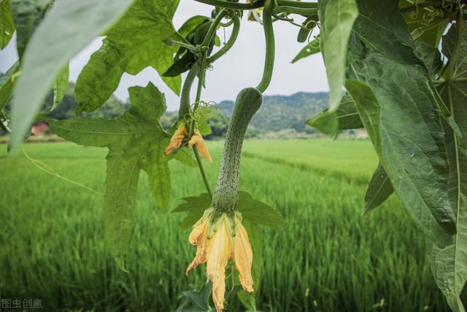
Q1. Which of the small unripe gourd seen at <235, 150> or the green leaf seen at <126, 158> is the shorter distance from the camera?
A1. small unripe gourd

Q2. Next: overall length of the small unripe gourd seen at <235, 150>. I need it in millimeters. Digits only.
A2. 113

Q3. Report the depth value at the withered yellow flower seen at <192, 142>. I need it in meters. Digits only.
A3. 0.65

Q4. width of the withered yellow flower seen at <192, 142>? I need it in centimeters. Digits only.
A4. 5

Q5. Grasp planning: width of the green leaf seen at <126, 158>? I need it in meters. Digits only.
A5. 0.14

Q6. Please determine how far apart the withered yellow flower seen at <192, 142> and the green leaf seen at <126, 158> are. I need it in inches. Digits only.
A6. 4

